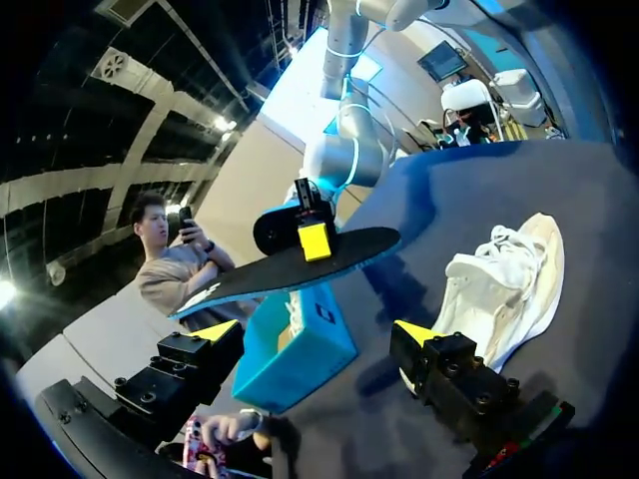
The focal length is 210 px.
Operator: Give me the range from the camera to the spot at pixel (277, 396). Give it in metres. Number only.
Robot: 0.40
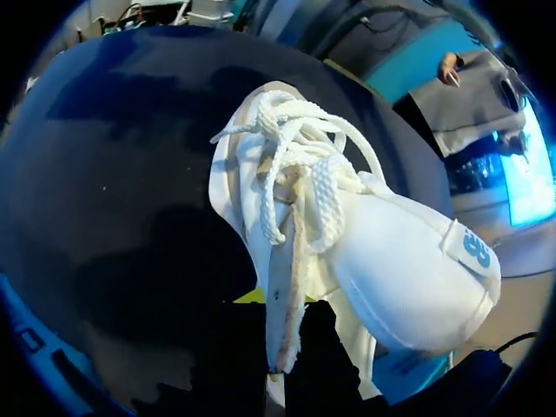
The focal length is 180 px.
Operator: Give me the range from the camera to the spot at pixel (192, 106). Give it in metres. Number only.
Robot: 0.20
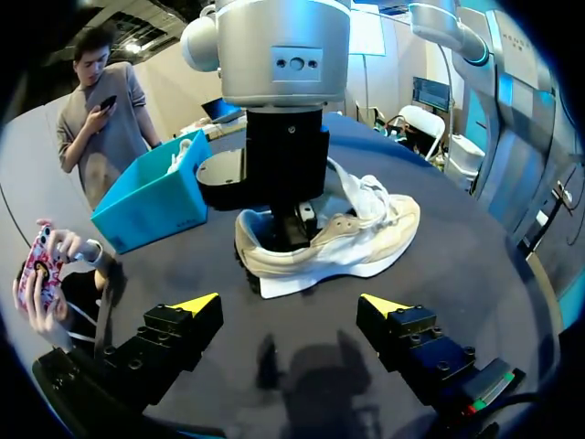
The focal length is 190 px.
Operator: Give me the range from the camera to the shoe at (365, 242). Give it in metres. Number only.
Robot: 0.23
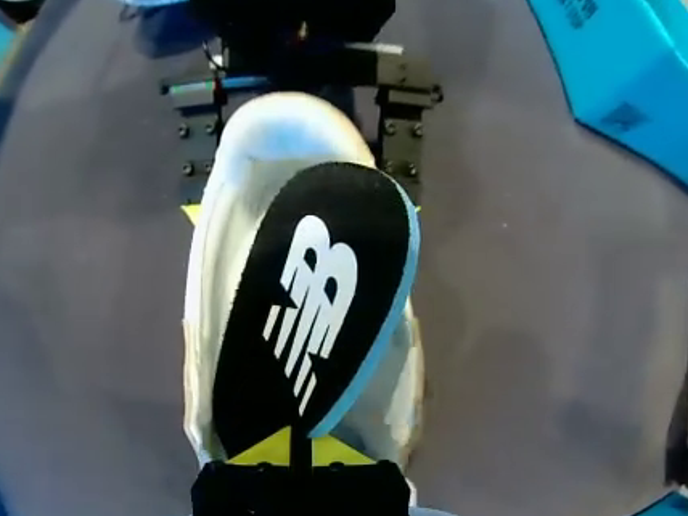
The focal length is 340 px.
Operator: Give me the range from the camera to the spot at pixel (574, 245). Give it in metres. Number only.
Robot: 0.23
